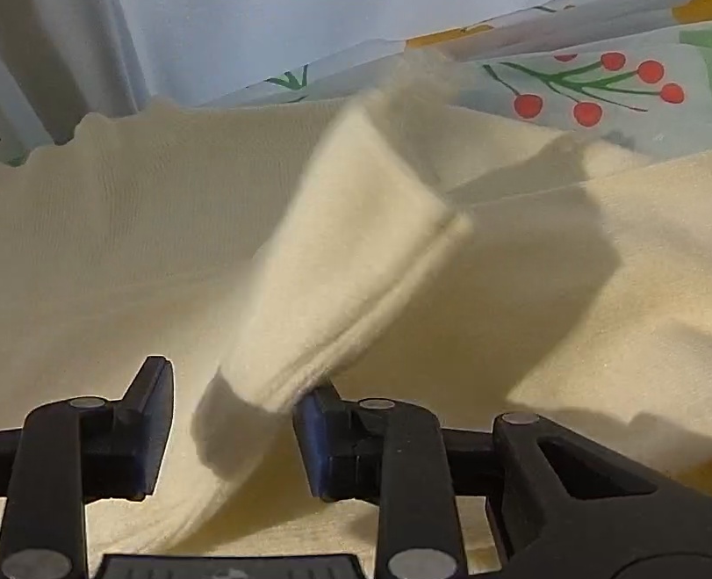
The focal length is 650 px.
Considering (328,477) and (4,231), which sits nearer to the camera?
(328,477)

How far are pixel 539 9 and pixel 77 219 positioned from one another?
0.288 m

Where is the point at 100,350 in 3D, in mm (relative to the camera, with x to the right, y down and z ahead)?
(-85, 22, 210)

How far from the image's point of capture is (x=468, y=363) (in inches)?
6.22

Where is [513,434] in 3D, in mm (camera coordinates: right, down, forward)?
(23, 21, 91)

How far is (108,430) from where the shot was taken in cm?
9.2

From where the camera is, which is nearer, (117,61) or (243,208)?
(243,208)

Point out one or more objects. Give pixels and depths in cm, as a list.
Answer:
- cream garment [65,256]: 25.7 cm

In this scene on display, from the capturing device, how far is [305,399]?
0.118 m

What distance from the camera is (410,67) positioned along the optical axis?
12.45 inches

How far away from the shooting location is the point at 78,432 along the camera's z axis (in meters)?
0.083

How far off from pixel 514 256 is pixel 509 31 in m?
0.214

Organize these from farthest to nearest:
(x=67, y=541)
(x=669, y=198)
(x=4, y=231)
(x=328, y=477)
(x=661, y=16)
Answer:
(x=661, y=16), (x=4, y=231), (x=669, y=198), (x=328, y=477), (x=67, y=541)

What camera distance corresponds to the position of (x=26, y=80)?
13.04 inches

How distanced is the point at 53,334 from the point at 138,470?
6.13 inches

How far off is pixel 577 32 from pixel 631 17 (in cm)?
4.1

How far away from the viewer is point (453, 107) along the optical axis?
265 millimetres

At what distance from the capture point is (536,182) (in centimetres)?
21.8
